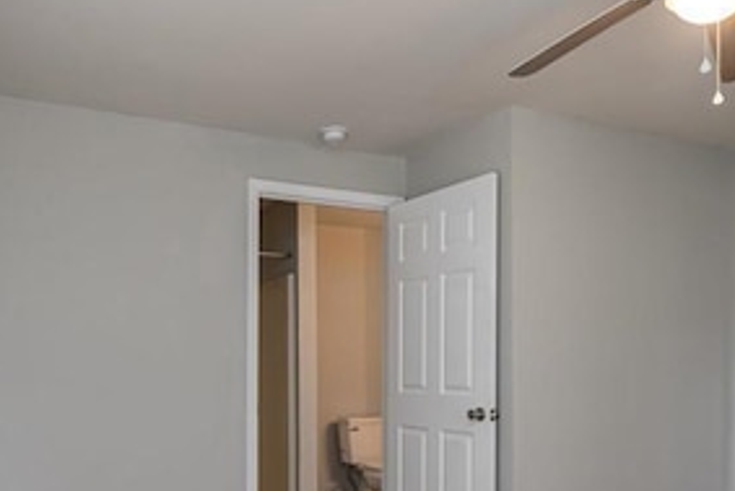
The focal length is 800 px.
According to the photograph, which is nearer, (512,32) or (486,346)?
(512,32)

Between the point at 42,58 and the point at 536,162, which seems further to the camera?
the point at 536,162

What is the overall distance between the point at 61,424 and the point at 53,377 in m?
0.21

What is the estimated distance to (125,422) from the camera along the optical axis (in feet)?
11.6

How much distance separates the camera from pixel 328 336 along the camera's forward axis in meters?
6.27

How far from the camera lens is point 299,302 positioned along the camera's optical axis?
4838 millimetres

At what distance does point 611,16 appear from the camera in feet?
7.59

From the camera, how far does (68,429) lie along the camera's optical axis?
3402mm

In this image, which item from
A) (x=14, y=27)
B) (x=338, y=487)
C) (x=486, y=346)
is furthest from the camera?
(x=338, y=487)

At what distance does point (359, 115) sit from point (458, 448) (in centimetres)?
164

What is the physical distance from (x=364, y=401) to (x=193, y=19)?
4045mm

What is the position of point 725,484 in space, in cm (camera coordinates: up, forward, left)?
(-130, 435, -193)

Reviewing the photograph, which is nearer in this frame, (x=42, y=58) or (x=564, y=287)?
(x=42, y=58)

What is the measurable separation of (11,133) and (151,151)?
0.63 meters

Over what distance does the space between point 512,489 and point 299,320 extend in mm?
1790

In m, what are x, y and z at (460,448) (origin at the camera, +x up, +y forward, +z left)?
(-0.97, 3.76, -0.44)

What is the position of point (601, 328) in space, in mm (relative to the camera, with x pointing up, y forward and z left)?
(-422, 3981, -1130)

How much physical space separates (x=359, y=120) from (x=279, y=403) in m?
1.94

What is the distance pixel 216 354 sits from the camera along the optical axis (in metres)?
3.82

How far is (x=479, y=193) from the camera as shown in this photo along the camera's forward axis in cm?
386

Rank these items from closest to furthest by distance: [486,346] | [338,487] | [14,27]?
1. [14,27]
2. [486,346]
3. [338,487]

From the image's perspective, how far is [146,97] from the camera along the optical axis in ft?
11.7

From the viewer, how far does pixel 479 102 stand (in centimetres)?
376
